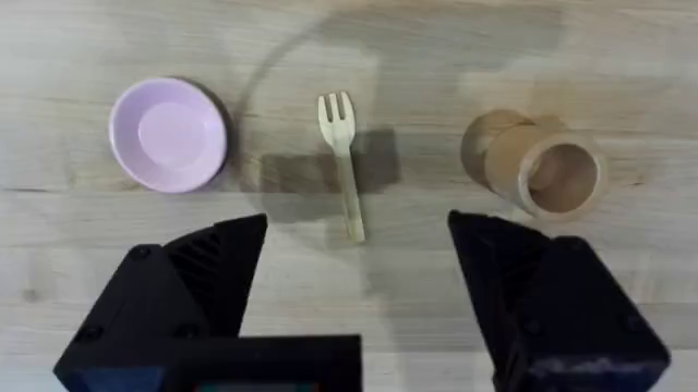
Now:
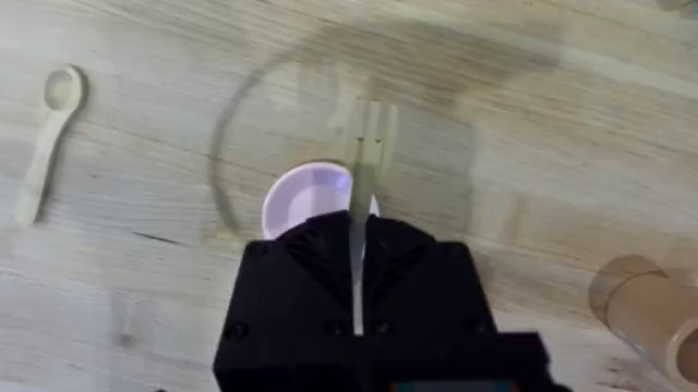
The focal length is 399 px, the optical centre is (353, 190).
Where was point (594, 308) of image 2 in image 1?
[472, 173]
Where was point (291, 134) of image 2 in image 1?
[120, 60]
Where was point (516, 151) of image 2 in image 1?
[344, 28]
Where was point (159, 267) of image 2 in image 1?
[39, 218]
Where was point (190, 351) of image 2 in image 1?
[93, 294]
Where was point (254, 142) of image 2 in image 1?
[88, 75]
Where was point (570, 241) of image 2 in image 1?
[427, 109]
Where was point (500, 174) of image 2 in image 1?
[335, 56]
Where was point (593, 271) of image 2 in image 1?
[460, 135]
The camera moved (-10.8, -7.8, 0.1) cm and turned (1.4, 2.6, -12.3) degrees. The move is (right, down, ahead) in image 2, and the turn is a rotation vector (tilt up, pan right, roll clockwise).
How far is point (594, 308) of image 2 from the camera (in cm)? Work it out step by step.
Same point in image 1: (472, 173)
Lens distortion: small
Corrected for the turn = (472, 173) rotated by (-1.4, -2.6, 12.3) degrees = (453, 206)
Disparity in x = 453 − 594 = -141 px
Pixels from centre = 453 − 353 = 100 px
Depth = (focal length × move right − pixels from centre × move ahead) ÷ disparity = (399 × (-10.8) − 100 × 0.1) ÷ (-141) = (-4309.2 − 10) ÷ (-141) = -4319.2 ÷ (-141) = 30.6 cm
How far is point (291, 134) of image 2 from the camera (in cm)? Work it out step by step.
Same point in image 1: (120, 60)
Lens distortion: small
Corrected for the turn = (120, 60) rotated by (-1.4, -2.6, 12.3) degrees = (130, 18)
Disparity in x = 130 − 291 = -161 px
Pixels from centre = 130 − 353 = -223 px
Depth = (focal length × move right − pixels from centre × move ahead) ÷ disparity = (399 × (-10.8) − (-223) × 0.1) ÷ (-161) = (-4309.2 − (-22.3)) ÷ (-161) = -4286.9 ÷ (-161) = 26.6 cm
